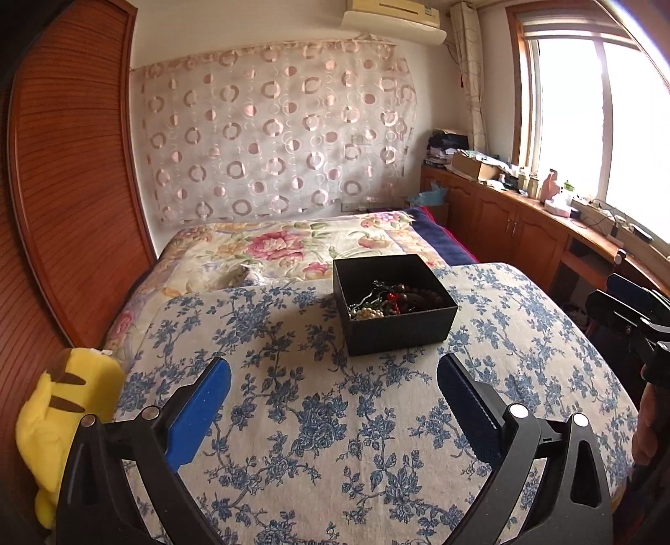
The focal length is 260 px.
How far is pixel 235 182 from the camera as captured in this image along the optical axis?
1.827 m

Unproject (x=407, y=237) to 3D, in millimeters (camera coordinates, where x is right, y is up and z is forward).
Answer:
(361, 237, 1239)

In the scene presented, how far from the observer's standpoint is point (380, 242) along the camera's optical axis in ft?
3.884

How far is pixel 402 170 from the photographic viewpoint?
2049 mm

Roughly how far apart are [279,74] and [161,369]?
2069 mm

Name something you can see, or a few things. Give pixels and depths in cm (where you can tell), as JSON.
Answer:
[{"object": "square black box", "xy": [394, 308]}, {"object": "blue flower cloth", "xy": [318, 419], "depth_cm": 22.1}, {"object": "soft yellow plush toy", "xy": [63, 419]}]

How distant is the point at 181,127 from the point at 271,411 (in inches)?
84.29

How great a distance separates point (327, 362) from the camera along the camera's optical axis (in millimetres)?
279

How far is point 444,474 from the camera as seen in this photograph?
165 mm

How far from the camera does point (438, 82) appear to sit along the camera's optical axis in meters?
1.636

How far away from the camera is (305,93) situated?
61.39 inches

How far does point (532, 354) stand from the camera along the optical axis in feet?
0.865

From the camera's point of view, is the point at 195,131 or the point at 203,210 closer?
the point at 195,131

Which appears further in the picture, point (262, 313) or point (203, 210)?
point (203, 210)

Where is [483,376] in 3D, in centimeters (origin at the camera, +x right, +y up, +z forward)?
(17.2, -10.5, 24.8)

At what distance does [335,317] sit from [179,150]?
2045 mm

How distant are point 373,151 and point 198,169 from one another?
143.2 cm

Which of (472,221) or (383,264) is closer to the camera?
(383,264)
